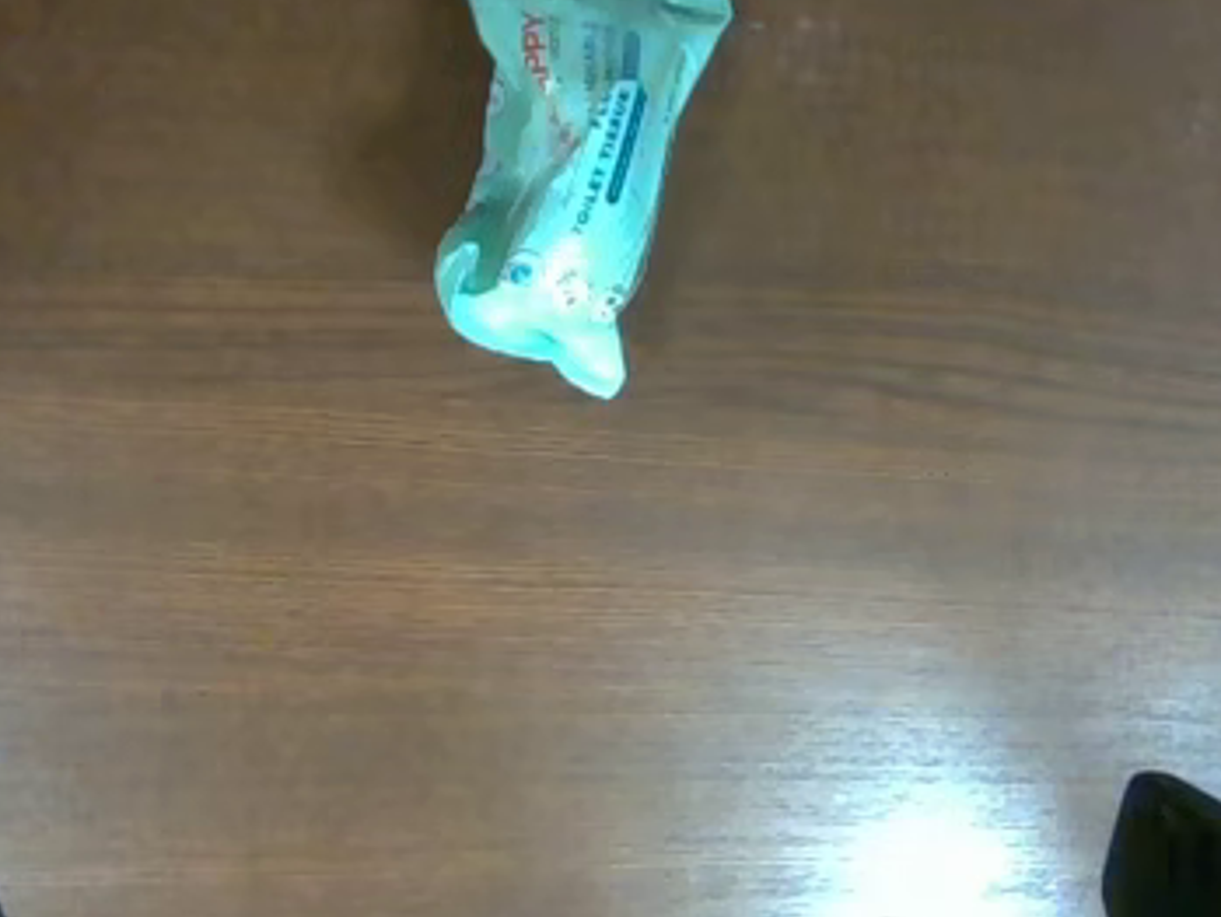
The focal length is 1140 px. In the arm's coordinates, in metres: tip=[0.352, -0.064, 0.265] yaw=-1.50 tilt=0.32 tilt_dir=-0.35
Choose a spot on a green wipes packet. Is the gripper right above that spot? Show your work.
Green wipes packet: pixel (596, 33)
Where the gripper would land: (437, 411)
Offset right in the picture ≈ 0.043 m
Offset up in the picture ≈ 0.110 m
Picture right, in the arm's axes = (cos(yaw), sin(yaw)) = (cos(-1.50), sin(-1.50)) = (0.071, -0.997)
Picture up, in the arm's axes = (-sin(yaw), cos(yaw)) = (0.997, 0.071)
Move = offset right × picture right + offset up × picture up = 0.043 × (0.071, -0.997) + 0.110 × (0.997, 0.071) = (0.113, -0.035) m
New position = tip + move = (0.352, -0.064) + (0.113, -0.035) = (0.465, -0.099) m
Distance to move = √(0.113² + (-0.035)²) = 0.118 m
Lined up (within 0.02 m)? 0.118 ≥ 0.02, so no
